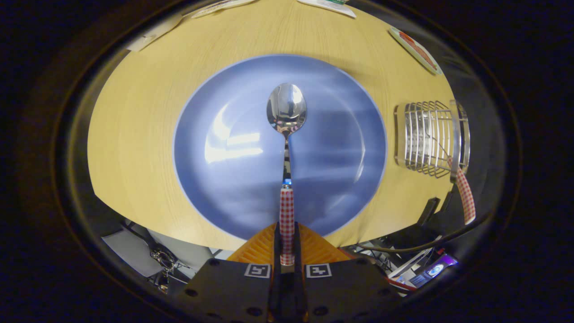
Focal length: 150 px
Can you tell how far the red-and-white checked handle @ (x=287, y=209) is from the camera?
119 millimeters
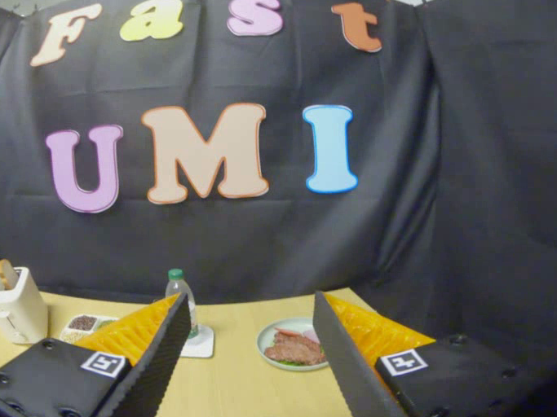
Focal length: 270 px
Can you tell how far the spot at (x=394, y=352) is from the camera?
81 millimeters
